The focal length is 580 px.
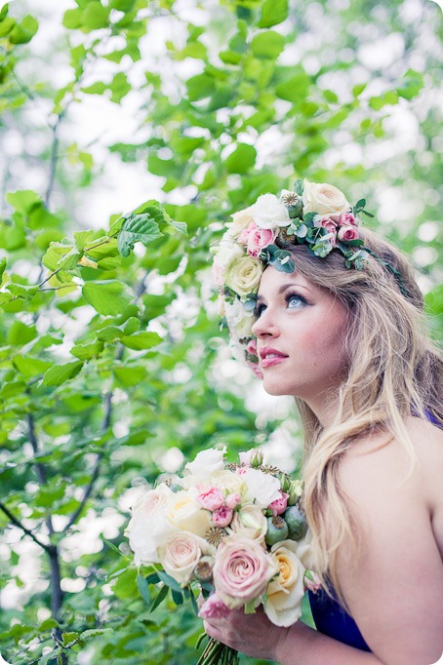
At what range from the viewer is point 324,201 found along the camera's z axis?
1.99 m

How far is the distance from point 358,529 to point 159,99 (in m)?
2.40

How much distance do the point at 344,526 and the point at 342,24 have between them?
9.83 metres

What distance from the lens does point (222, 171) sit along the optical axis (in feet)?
8.50

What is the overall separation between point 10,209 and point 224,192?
185 centimetres

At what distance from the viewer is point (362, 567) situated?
4.35 ft

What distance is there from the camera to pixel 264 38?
241 cm

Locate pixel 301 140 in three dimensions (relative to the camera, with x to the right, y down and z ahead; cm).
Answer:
(40, -97, 295)

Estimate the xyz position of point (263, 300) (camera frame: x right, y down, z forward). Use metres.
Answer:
(0.14, -0.11, 1.96)

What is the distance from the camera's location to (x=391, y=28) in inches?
359

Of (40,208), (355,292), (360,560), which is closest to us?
(360,560)

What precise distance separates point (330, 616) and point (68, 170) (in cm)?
701

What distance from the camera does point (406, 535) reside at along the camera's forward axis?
4.30 feet

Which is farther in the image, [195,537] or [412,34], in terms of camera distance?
[412,34]

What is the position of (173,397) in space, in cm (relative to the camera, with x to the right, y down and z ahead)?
(-33, 44, 399)

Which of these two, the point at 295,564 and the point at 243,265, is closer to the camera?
the point at 295,564

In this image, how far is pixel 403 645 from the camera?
1.26m

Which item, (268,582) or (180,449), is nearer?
(268,582)

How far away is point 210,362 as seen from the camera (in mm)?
4031

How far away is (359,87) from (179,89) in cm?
97

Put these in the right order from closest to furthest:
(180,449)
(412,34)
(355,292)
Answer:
(355,292)
(180,449)
(412,34)

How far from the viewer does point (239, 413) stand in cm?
431

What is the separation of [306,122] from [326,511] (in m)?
2.03
